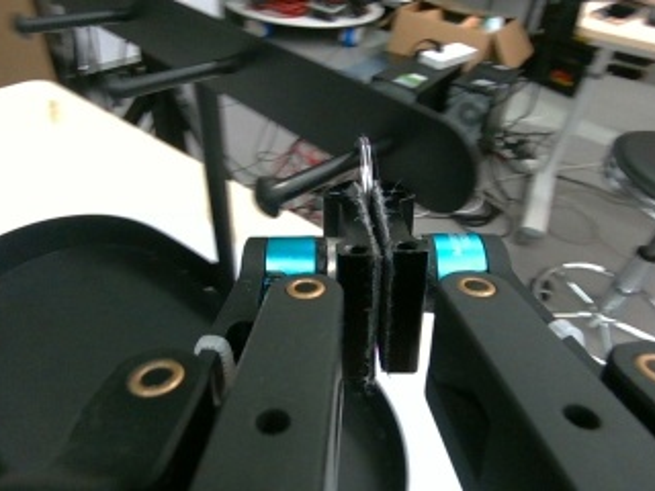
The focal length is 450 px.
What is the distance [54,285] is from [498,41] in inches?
86.16

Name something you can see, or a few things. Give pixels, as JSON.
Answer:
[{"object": "peg", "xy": [322, 176]}, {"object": "thin ring", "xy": [365, 162]}]

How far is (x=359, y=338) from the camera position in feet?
0.314

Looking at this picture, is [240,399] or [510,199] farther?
[510,199]

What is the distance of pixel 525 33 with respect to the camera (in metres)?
2.321

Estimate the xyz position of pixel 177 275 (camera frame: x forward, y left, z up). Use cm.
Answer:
(30.7, 10.3, -2.1)

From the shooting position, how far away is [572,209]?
158.9 cm

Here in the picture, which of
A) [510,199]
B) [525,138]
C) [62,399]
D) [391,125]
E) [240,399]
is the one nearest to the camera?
[240,399]

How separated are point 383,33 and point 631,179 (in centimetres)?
197.1

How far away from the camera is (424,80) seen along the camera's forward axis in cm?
137.6

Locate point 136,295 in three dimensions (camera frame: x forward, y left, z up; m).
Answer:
(0.297, 0.127, -0.034)

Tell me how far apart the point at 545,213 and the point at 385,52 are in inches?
49.38

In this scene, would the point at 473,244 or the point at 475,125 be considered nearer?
the point at 473,244

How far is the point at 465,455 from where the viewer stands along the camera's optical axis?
7.0 cm

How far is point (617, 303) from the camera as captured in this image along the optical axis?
1064 millimetres

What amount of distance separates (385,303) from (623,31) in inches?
46.78

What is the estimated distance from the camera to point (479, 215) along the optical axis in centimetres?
151.1

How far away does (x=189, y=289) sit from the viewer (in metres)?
0.300
